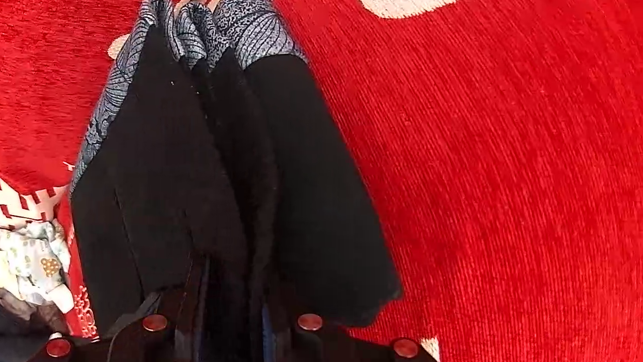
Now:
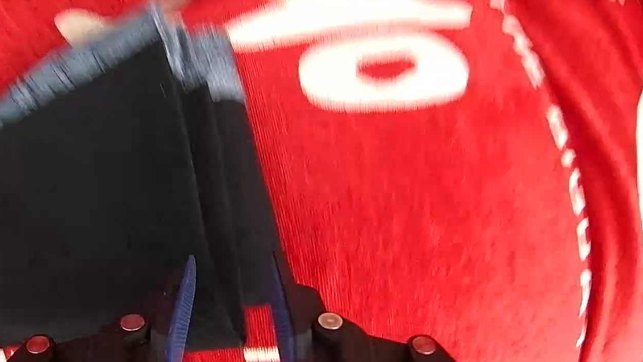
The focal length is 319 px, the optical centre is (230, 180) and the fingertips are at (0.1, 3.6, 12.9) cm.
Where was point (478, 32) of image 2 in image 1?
out of view
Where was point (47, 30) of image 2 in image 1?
[104, 63]
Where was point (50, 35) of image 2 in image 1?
[109, 66]
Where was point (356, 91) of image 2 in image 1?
out of view
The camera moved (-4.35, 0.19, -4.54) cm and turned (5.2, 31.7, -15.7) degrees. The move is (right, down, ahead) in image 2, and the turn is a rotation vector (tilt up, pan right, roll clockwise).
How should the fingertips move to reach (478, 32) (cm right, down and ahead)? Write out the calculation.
In image 1: out of view, so can't triangulate
Estimated depth ≈ 17.2 cm
Right of the camera ≈ 19.4 cm
Down from the camera ≈ -11.6 cm
From the fingertips = (right, down, depth) - fingertips = (19.4, -11.6, 17.2) - (0.1, 3.6, 12.9) = (19.3, -15.2, 4.3) cm
Is that point where the fingertips would close? no
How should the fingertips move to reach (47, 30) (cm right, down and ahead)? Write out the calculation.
In image 1: (104, 63)
Lens distortion: too large to triangulate
Estimated depth ≈ 22.5 cm
Right of the camera ≈ -16.2 cm
Down from the camera ≈ -13.2 cm
From the fingertips = (right, down, depth) - fingertips = (-16.2, -13.2, 22.5) - (0.1, 3.6, 12.9) = (-16.3, -16.8, 9.6) cm
Is that point where the fingertips would close? no
